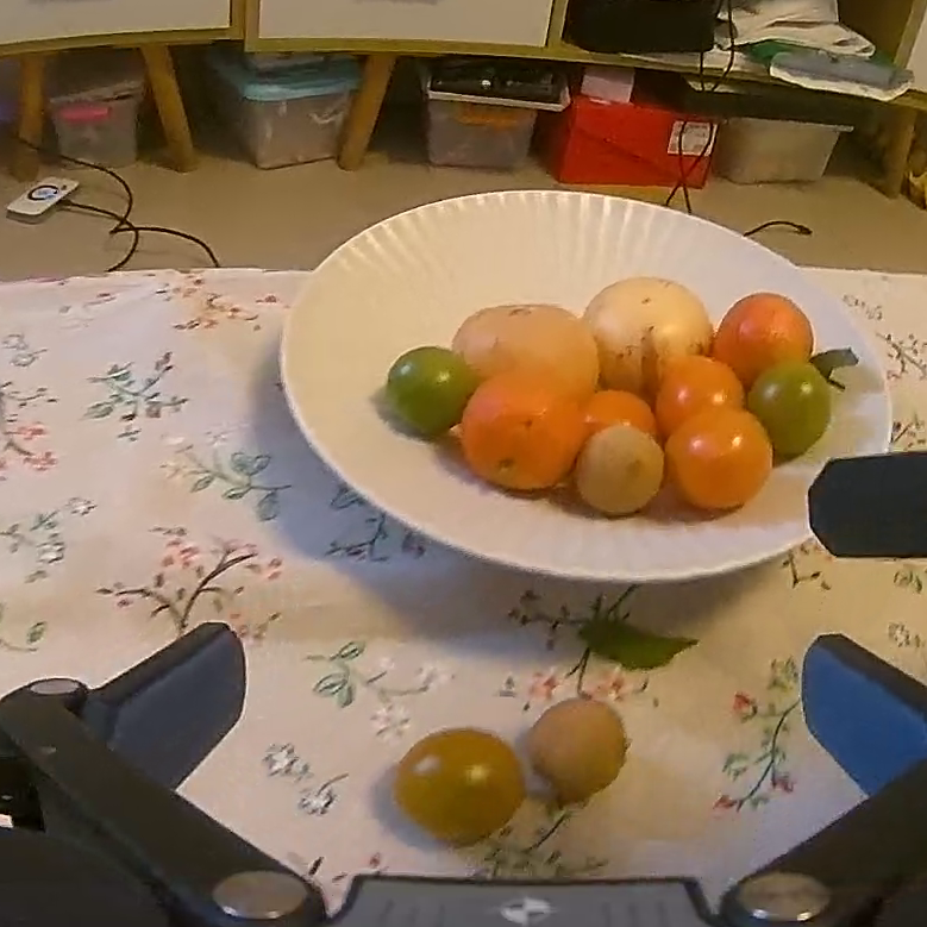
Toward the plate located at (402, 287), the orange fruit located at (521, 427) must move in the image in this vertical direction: up.
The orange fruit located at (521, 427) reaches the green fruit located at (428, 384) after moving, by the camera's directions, 3 cm to the left, 1 cm up and 2 cm forward.
